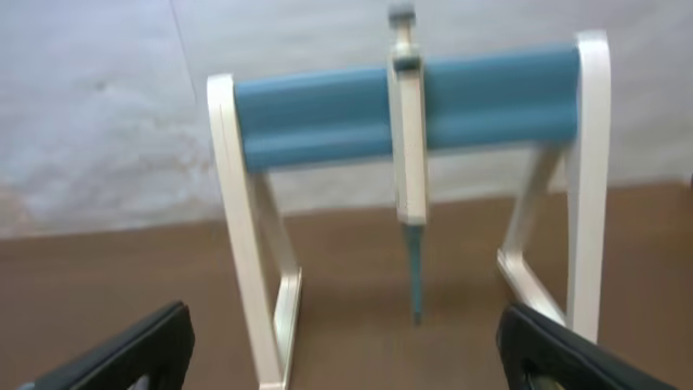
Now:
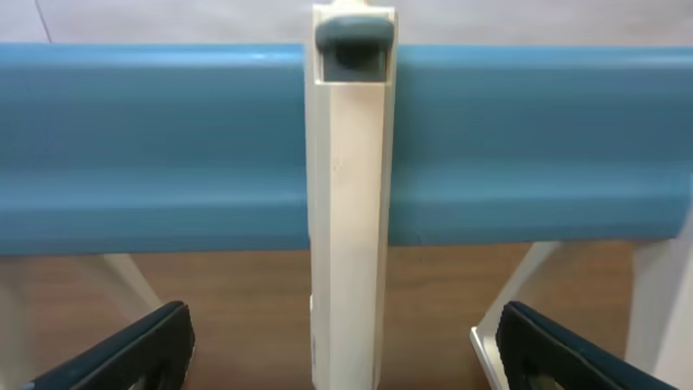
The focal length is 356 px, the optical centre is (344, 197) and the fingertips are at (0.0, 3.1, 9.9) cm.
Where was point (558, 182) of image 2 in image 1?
[510, 112]
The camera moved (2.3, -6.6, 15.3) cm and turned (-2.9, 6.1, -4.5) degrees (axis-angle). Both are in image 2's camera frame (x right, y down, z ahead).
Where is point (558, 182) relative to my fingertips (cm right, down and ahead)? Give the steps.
Same point in image 1: (510, 112)
Lens distortion: small
Without the rotation = (510, 112) rotated by (2.9, -6.1, 4.5) degrees = (474, 108)
Shift in x = 474 − 558 = -84 px
Pixels from centre = 474 − 344 = 130 px
Depth = (focal length × move right − pixels from centre × move ahead) / shift = (356 × 2.3 − 130 × 15.3) / (-84) = (818.8 − 1989) / (-84) = -1170.2 / (-84) = 13.9 cm
Right of the camera = (x − centre x) × depth / focal length = (558 − 344) × 13.9 / 356 = 8.4 cm
Down from the camera = (y − centre y) × depth / focal length = (182 − 197) × 13.9 / 356 = -0.6 cm
Offset = (right, down, depth) − fingertips = (8.4, -0.6, 13.9) − (0.0, 3.1, 9.9) = (8.4, -3.7, 4.0) cm
Is that point where the fingertips would close? no
